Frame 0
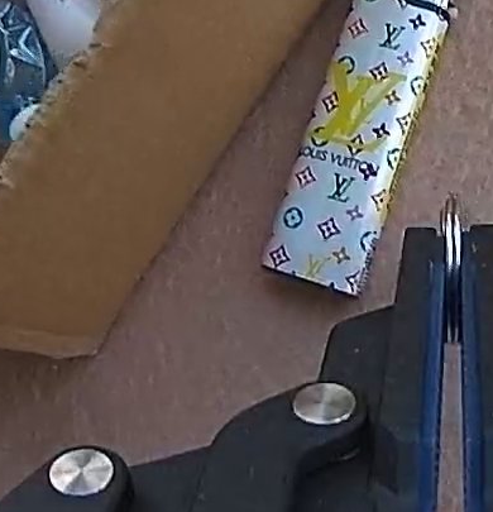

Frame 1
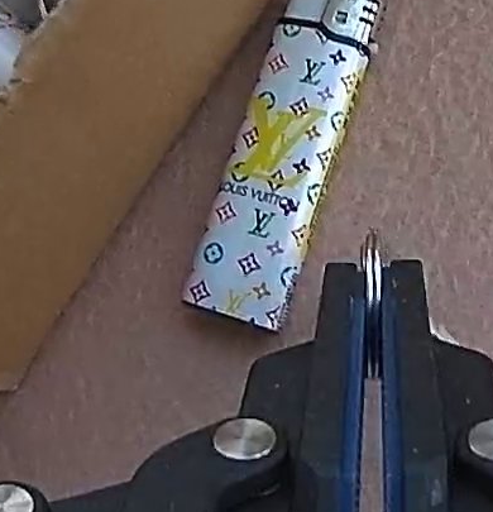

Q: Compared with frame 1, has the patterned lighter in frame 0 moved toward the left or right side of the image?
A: right
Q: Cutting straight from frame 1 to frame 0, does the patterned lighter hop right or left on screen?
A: right
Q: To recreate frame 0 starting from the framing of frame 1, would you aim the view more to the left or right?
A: left
